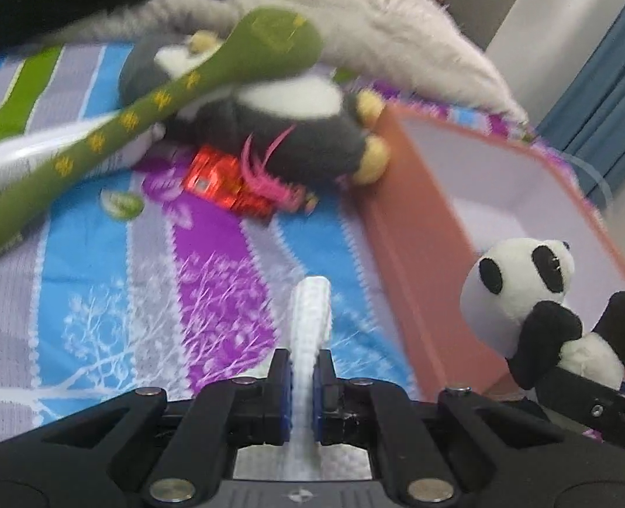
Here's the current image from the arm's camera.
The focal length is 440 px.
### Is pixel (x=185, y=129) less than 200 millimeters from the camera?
no

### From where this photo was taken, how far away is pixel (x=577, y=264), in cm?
Pixel (x=577, y=264) sits about 53.9 centimeters away.

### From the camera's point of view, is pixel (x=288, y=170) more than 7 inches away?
yes

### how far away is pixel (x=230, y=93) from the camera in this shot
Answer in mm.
Looks like 439 millimeters.

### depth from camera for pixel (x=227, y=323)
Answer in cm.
Its depth is about 35.0 centimeters.

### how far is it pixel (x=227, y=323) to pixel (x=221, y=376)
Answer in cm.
I get 4.7 centimeters.

